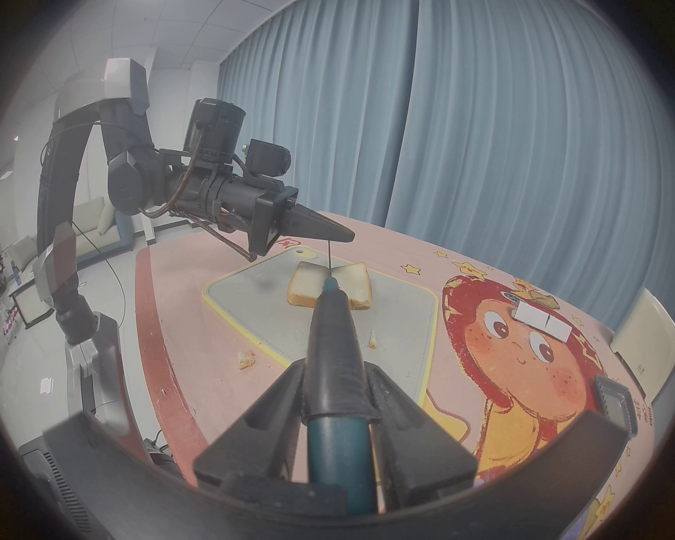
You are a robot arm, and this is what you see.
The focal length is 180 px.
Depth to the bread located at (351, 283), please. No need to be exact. 22 centimetres
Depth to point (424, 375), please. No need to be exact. 13 centimetres
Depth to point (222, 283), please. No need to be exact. 21 centimetres
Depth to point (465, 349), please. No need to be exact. 16 centimetres
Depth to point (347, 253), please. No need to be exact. 34 centimetres
